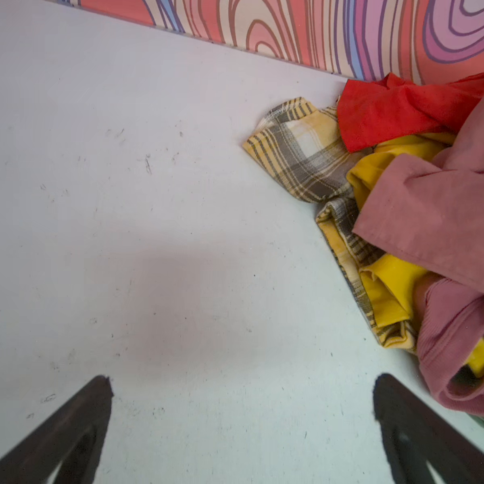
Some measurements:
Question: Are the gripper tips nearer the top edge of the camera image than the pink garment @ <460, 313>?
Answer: No.

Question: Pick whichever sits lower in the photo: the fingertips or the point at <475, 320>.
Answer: In the photo, the fingertips appear lower than the point at <475, 320>.

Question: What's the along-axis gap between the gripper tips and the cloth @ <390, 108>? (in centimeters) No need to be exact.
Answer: Looks like 23 cm.

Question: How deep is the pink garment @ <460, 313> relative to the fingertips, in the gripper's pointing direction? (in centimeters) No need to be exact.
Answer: About 11 cm, forward only.

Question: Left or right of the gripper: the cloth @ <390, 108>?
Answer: Should be right.

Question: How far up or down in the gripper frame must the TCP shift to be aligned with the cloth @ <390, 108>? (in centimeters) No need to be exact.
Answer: Around 7 cm up, I think.

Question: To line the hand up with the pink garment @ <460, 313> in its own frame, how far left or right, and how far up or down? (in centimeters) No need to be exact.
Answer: You'd move 18 cm to the right and 6 cm down.

